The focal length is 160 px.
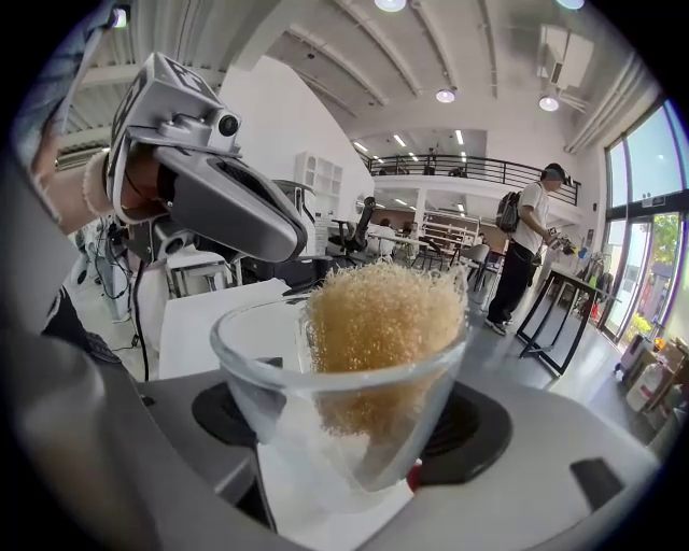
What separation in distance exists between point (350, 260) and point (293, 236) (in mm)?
2579

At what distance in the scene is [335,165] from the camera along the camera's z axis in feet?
9.338

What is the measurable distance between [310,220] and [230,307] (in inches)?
53.98

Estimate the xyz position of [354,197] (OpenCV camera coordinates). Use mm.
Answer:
(214, -2049, 3807)

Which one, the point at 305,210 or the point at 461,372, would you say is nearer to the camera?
the point at 461,372

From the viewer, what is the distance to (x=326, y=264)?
0.321 m

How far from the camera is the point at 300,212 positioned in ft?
4.839

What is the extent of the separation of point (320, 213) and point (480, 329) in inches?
121.45

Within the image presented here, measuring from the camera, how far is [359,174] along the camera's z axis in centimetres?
369.7

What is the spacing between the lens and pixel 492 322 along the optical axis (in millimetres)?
1346

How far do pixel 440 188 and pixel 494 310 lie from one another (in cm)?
478.6

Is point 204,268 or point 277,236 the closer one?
point 277,236

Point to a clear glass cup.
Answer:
[323, 414]

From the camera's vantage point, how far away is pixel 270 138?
192.3 cm

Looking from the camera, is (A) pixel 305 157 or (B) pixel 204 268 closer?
(B) pixel 204 268

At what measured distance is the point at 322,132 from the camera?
2536 mm

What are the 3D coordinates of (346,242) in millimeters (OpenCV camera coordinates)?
(0, -556, 2421)

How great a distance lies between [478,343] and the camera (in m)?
1.061
